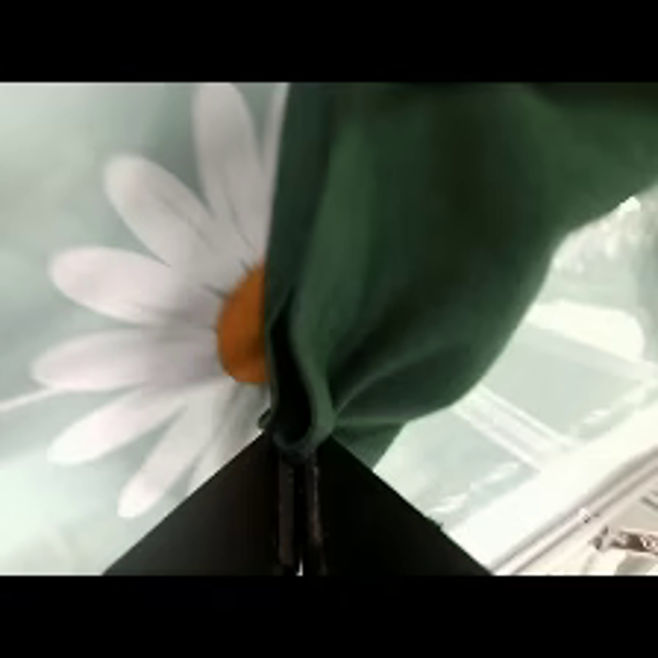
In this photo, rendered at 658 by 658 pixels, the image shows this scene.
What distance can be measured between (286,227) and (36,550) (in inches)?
3.72

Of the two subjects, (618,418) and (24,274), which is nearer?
(24,274)

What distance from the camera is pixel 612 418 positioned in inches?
14.18

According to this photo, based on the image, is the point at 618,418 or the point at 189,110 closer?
the point at 189,110

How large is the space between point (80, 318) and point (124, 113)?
4.2 cm

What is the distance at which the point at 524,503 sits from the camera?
1.120ft

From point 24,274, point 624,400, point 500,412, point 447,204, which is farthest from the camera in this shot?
point 624,400

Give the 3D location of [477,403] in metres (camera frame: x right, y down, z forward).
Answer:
(0.063, 0.024, 0.262)

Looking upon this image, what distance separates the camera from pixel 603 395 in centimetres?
33.7

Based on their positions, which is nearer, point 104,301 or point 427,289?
point 104,301

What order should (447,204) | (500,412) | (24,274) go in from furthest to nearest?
(500,412) > (447,204) > (24,274)

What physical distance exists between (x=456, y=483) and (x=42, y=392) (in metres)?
0.19

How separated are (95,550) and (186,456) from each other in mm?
32

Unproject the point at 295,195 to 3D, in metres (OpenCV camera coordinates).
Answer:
(-0.003, -0.032, 0.156)

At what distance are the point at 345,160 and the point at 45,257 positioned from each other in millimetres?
65

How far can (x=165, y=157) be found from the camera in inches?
5.57

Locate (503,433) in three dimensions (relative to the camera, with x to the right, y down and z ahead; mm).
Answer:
(81, 38, 290)

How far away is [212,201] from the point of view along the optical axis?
15.3 cm

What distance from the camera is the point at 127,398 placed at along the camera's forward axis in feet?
0.53

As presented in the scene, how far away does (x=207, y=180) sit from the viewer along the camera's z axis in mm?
150

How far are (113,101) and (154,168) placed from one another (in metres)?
0.02

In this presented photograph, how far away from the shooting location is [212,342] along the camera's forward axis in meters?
0.17

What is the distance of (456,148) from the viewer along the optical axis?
0.564ft
